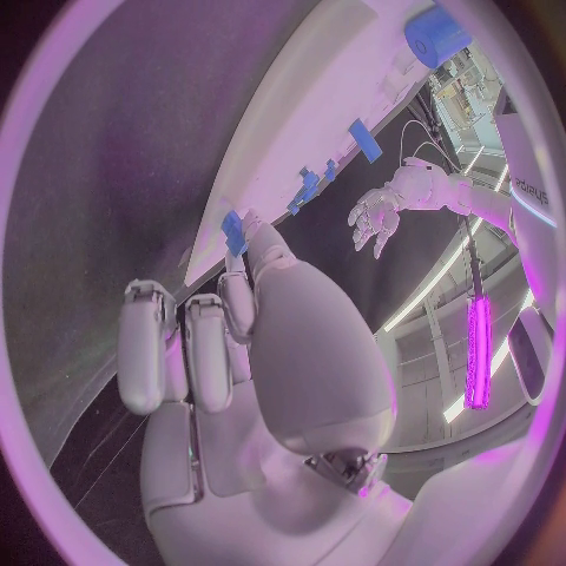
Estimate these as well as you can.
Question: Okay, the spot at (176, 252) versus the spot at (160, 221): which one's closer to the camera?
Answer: The spot at (160, 221)

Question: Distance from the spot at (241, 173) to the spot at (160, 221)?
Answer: About 0.047 metres

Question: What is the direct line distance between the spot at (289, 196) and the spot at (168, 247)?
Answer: About 0.176 metres

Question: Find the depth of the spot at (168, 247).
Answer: About 0.089 metres

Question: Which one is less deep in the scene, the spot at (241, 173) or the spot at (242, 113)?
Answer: The spot at (242, 113)

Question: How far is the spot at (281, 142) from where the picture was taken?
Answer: About 0.068 metres

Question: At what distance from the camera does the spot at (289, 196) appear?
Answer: About 0.217 metres

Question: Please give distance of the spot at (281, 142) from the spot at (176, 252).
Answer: About 0.094 metres

